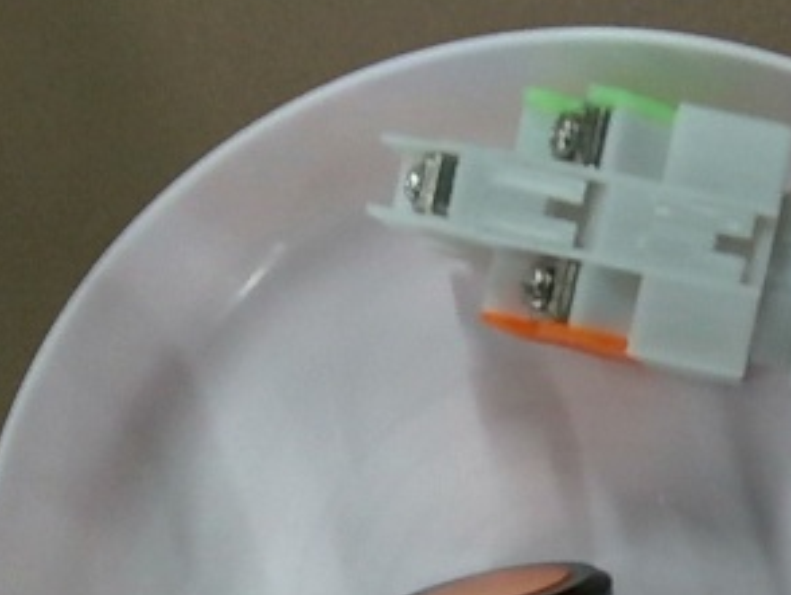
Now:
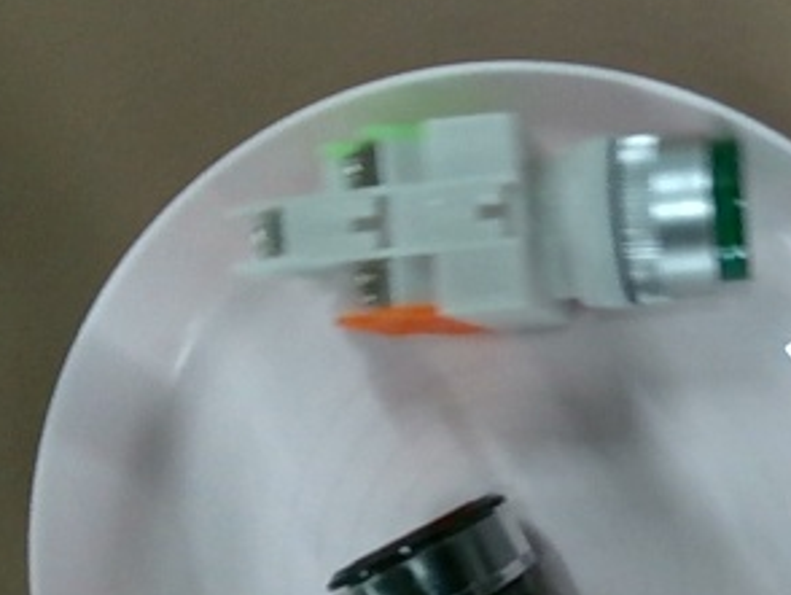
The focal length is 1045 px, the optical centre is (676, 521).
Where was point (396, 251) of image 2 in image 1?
[593, 257]
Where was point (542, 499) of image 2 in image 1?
[641, 582]
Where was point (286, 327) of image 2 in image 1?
[389, 285]
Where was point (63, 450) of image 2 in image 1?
[67, 360]
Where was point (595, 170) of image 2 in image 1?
out of view
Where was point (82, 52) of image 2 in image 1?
out of view
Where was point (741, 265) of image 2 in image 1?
out of view
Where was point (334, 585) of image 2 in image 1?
out of view
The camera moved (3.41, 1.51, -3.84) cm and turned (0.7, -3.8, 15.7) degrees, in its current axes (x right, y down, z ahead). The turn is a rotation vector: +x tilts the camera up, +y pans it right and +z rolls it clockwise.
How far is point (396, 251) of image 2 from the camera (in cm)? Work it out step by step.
In image 1: (593, 257)
Lens distortion: small
With the camera's turn undone = (593, 257) rotated by (-0.7, 3.8, -15.7) degrees = (596, 294)
Parallax in x = 596 − 396 = 200 px
Pixels from centre = 596 − 676 = -80 px
Depth = (focal length × move right − pixels from centre × move ahead) ÷ parallax = (1045 × 3.41 − (-80) × (-3.84)) ÷ 200 = (3563.45 − 307.2) ÷ 200 = 3256.25 ÷ 200 = 16.3 cm
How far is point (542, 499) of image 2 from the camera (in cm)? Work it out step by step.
In image 1: (641, 582)
Lens distortion: small
With the camera's turn undone = (641, 582) rotated by (-0.7, 3.8, -15.7) degrees = (729, 592)
Parallax in x = 729 − 542 = 187 px
Pixels from centre = 729 − 676 = 53 px
Depth = (focal length × move right − pixels from centre × move ahead) ÷ parallax = (1045 × 3.41 − 53 × (-3.84)) ÷ 187 = (3563.45 − (-203.52)) ÷ 187 = 3766.97 ÷ 187 = 20.1 cm
